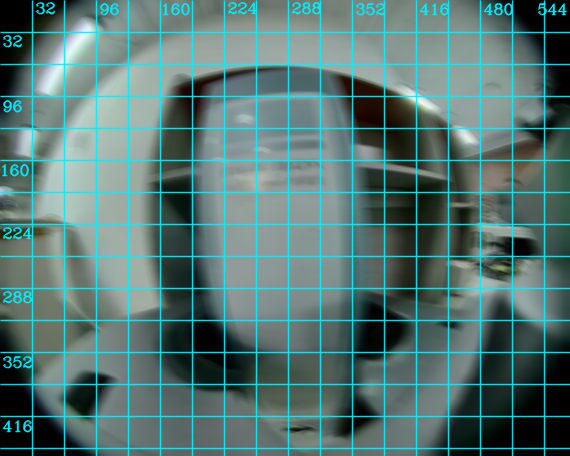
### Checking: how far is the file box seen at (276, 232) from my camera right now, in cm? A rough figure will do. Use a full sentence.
The distance from the camera to the file box seen at (276, 232) is 5 cm.

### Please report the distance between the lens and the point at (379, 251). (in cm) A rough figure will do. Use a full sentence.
The estimated depth of the point at (379, 251) from the camera is 32 cm.

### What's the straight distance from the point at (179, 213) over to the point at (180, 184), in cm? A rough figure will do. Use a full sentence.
The actual distance between the point at (179, 213) and the point at (180, 184) is close to 6 cm.

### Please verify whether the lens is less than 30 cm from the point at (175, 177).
Yes

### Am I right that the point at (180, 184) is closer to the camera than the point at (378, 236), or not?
Yes

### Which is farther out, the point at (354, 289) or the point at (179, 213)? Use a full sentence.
Between the point at (354, 289) and the point at (179, 213), the more distant from the lens is the point at (179, 213).

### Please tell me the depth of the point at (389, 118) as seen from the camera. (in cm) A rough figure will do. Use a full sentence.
The estimated depth of the point at (389, 118) from the camera is 27 cm.

